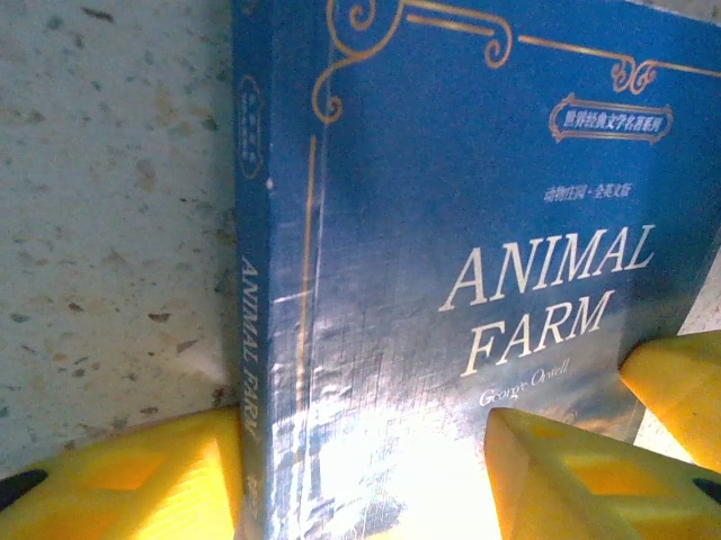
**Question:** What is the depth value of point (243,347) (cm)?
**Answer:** 7.5 centimetres

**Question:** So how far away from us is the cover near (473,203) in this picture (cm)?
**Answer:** 7.8 centimetres

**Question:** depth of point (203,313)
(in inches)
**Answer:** 3.0 inches

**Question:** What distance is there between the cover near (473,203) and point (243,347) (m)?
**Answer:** 0.047 metres

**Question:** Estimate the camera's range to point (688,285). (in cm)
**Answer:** 14.3 centimetres

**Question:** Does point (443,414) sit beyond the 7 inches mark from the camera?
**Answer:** no

